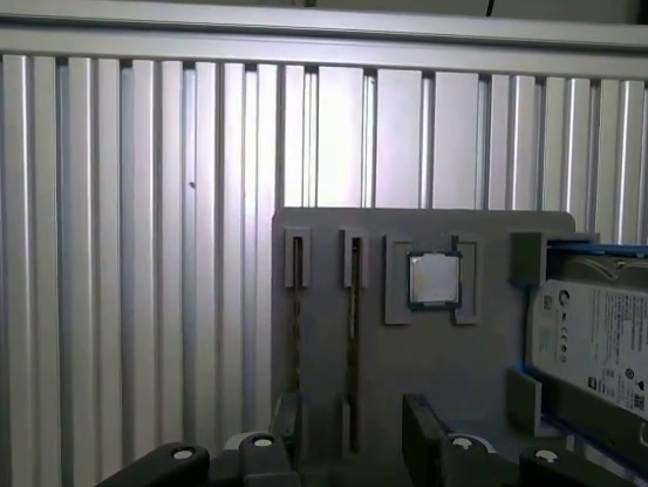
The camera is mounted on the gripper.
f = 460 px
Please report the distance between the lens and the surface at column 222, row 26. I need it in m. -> approx. 0.301 m
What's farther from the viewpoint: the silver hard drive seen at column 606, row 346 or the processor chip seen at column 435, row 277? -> the processor chip
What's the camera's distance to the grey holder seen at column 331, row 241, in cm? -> approx. 30.1 cm
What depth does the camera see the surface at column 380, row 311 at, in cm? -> approx. 30.5 cm
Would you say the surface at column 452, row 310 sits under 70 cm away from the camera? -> yes
